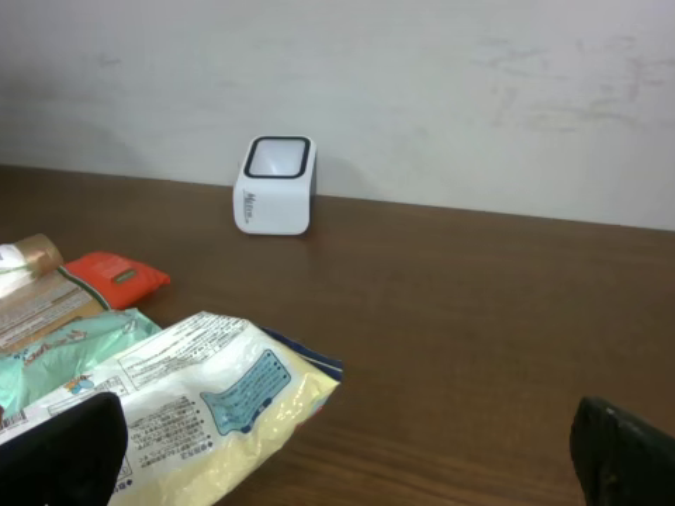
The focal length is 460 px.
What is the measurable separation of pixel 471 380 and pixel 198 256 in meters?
0.320

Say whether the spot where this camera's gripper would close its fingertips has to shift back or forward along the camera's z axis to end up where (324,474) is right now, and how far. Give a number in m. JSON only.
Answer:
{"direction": "forward", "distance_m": 0.179}

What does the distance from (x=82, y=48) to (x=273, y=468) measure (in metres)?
0.666

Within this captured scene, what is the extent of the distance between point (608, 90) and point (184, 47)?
1.757 ft

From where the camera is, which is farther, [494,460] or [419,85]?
[419,85]

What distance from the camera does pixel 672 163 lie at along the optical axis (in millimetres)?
522

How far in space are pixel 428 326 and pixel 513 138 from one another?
29.6 cm

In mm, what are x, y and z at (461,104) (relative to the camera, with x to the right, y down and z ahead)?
(153, -182, 556)

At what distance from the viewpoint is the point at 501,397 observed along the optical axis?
327mm

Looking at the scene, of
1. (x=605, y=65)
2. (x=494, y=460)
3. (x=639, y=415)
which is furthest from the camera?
(x=605, y=65)

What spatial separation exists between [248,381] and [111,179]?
1.881ft

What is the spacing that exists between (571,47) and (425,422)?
44.0 cm

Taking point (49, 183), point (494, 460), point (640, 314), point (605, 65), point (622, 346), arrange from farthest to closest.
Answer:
1. point (49, 183)
2. point (605, 65)
3. point (640, 314)
4. point (622, 346)
5. point (494, 460)

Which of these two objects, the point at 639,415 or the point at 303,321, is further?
the point at 303,321

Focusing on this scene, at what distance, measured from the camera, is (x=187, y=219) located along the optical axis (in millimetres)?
598

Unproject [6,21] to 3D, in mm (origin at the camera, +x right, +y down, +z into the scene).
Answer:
(-491, -343, 678)

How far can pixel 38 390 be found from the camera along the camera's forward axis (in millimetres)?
288

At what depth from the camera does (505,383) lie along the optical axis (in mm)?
339

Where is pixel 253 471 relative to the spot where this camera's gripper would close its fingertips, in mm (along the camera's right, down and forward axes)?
(-52, 98, 182)

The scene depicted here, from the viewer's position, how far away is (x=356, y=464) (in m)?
0.280

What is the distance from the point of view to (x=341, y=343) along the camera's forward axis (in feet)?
1.247

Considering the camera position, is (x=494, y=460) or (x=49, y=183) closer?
(x=494, y=460)

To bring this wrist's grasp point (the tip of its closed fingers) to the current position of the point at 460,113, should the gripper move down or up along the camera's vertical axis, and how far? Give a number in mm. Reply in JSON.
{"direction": "up", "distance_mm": 208}

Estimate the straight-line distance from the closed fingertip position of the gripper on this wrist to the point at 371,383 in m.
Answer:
0.255

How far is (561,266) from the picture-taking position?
1.590 feet

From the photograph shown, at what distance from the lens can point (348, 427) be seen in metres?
0.304

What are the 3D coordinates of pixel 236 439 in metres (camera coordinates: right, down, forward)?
(-0.058, 0.107, 0.262)
